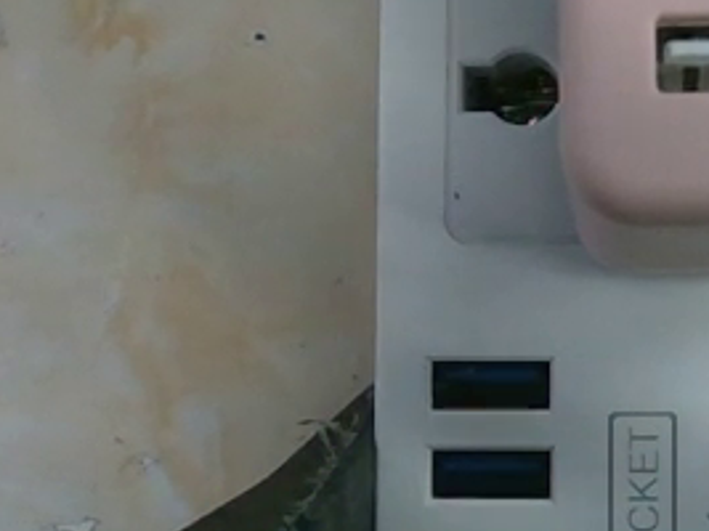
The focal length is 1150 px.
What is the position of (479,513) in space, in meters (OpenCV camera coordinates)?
(0.013, 0.026, 0.119)

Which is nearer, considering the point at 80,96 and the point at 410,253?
the point at 410,253

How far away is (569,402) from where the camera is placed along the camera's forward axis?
0.118 meters

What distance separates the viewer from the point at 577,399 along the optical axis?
0.387 ft

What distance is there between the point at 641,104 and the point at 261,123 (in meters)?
0.102

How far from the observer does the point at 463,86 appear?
0.407 feet

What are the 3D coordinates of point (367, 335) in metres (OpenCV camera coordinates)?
(0.002, 0.010, 0.161)

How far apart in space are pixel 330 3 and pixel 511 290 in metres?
0.070

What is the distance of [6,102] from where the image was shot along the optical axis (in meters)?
0.174

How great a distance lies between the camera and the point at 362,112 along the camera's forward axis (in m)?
0.169

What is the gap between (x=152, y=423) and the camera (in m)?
0.162

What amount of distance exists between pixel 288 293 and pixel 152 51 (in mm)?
41

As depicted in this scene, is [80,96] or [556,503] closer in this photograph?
[556,503]

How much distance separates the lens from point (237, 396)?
0.529ft

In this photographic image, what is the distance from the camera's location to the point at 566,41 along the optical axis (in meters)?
0.076

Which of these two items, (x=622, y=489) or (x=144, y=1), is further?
(x=144, y=1)

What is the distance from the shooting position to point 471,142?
0.123 meters

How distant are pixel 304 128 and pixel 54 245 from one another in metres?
0.037

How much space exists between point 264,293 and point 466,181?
0.162 feet

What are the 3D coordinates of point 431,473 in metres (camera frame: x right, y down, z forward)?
(0.008, 0.022, 0.121)

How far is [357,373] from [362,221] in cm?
2.1
